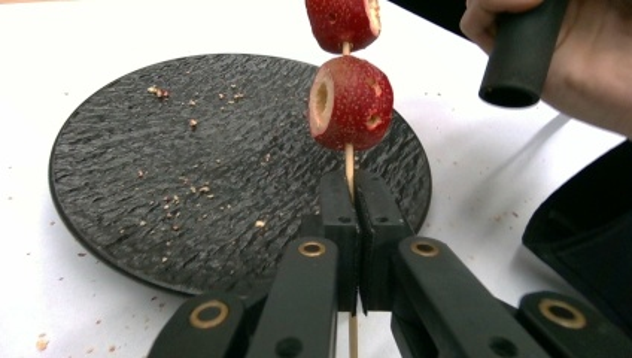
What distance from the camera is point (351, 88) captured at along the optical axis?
0.091 metres

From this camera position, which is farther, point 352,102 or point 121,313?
point 121,313

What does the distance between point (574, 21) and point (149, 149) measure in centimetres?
21.5

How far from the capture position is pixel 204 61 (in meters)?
0.248

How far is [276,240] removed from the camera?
15.6 cm

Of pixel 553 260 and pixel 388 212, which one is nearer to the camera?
pixel 388 212

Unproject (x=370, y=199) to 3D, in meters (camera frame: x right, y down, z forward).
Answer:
(0.015, 0.005, 0.088)

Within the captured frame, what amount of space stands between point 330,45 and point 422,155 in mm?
120

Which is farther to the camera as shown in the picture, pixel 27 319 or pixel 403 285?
pixel 27 319

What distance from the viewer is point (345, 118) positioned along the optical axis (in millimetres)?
92

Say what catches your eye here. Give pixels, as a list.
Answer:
- thin stick (348, 164)

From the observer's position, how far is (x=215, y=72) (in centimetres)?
24.6

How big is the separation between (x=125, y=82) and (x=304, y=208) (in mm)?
145

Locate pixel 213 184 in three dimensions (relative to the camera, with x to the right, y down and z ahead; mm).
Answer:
(-56, 3, 177)

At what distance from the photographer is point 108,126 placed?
0.183m

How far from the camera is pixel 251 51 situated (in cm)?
31.9

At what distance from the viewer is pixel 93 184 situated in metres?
0.152

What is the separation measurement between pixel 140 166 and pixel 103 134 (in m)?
0.030
